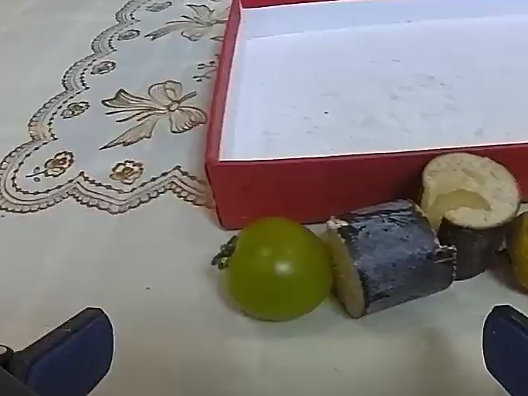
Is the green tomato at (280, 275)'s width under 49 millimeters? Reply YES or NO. YES
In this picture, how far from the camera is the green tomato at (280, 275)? 18.1 centimeters
